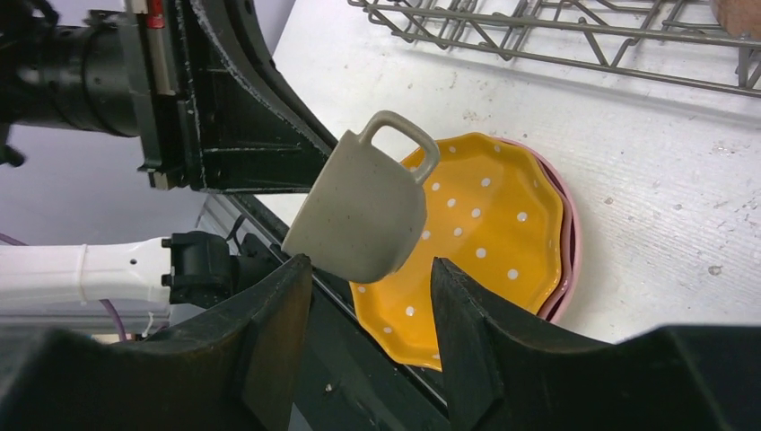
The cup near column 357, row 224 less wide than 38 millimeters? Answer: Nope
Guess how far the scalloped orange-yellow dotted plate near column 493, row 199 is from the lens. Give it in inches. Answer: 12.4 inches
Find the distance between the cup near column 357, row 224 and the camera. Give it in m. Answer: 0.172 meters
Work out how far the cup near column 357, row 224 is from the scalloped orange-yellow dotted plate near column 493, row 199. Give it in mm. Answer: 176 millimeters
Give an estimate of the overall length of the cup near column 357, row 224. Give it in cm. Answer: 7.8 centimeters
